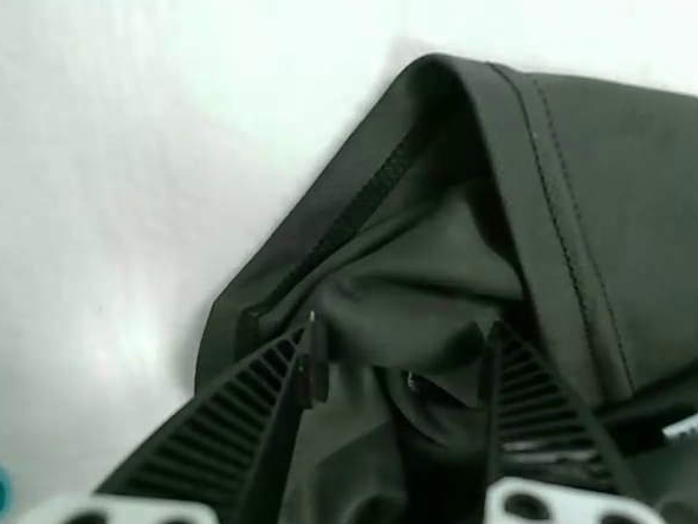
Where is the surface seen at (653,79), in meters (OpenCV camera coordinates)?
(0.072, -0.043, 0.129)

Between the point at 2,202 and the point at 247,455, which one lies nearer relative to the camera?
the point at 247,455

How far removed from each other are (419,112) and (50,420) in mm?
133

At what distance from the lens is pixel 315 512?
14.6 cm

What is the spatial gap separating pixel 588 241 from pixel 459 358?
3.9 centimetres

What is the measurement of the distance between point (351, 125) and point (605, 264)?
6.5 cm

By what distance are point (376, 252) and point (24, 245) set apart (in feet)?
0.300

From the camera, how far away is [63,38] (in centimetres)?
12.2

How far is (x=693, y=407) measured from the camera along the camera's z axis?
0.124 meters

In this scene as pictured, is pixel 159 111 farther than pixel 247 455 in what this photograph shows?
Yes

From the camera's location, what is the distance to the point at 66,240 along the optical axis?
0.138m

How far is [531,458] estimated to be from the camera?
0.278ft

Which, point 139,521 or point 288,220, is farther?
point 288,220

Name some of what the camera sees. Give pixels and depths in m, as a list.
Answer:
- black shirt [566, 194]: 0.114 m

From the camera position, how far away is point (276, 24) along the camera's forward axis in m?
0.123

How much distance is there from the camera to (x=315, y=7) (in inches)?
4.82

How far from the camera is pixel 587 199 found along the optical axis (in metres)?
0.116

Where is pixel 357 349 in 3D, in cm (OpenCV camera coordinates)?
(0.2, 2.0, 12.3)
